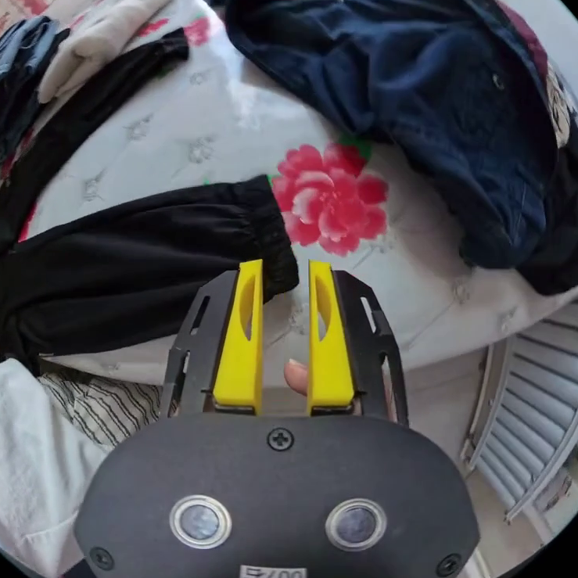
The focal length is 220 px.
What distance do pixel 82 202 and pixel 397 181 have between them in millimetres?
468

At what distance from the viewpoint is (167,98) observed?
0.737 ft

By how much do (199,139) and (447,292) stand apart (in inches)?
14.58

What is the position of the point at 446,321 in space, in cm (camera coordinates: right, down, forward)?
(19.7, 4.3, 23.5)

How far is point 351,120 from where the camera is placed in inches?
7.68

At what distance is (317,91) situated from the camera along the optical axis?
19.5 cm

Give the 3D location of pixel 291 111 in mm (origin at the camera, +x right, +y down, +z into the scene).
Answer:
(8, -225, 224)

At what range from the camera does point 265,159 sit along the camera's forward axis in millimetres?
229

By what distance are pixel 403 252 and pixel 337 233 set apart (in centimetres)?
8.1

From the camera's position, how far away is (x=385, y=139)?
0.663ft

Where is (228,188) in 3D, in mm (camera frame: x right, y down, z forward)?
(-67, -112, 224)

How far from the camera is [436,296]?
0.765 feet

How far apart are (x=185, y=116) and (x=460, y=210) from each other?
0.361 metres

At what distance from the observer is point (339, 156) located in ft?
0.742

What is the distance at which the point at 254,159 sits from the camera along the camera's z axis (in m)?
0.230

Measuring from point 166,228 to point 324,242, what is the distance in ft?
0.586

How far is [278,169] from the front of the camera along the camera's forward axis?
9.04 inches

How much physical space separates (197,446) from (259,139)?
0.945 ft
